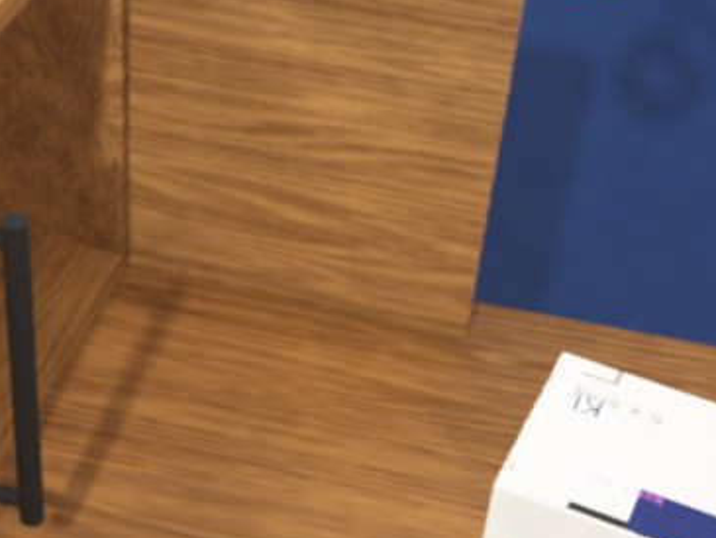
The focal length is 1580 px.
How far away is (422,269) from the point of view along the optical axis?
0.849 m

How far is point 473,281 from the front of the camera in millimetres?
846

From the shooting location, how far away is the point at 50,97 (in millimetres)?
830

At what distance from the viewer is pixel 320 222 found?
84.5 centimetres

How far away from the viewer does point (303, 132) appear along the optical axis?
2.667ft

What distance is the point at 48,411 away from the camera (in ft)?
2.617

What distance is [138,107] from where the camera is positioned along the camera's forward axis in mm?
827

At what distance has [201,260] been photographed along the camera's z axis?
88.0 centimetres
